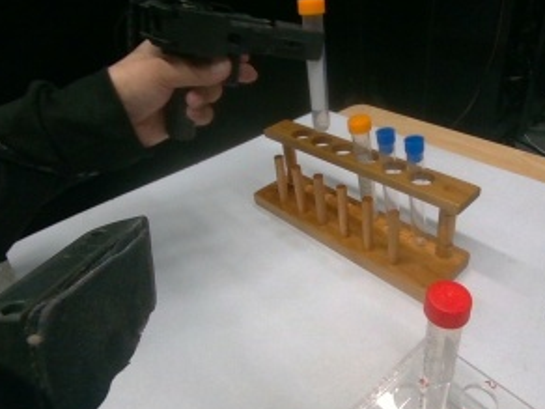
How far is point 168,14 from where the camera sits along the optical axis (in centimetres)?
29.2

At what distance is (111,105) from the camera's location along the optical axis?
1.054 feet

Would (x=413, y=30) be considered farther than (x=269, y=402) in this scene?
Yes

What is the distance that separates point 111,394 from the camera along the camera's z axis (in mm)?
311

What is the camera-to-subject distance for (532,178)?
1.601 feet

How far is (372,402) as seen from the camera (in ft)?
0.654

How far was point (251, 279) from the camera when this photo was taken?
39.1 centimetres

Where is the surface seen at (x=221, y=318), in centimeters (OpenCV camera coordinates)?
(-4.3, 9.9, 35.6)

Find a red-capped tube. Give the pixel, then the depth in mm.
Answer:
(445, 342), 185 mm

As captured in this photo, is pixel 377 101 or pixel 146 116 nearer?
pixel 146 116

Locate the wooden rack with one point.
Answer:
(363, 210)

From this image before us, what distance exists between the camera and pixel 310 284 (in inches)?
14.67

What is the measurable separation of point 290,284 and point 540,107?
1.752 m

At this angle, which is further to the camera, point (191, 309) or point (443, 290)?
point (191, 309)

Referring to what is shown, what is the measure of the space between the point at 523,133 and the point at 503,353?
5.054 ft

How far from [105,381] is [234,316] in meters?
0.292

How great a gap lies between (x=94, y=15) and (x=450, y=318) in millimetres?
1006

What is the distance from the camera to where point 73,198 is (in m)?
1.192

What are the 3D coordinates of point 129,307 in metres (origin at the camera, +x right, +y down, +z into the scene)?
(-0.027, 0.020, 0.080)
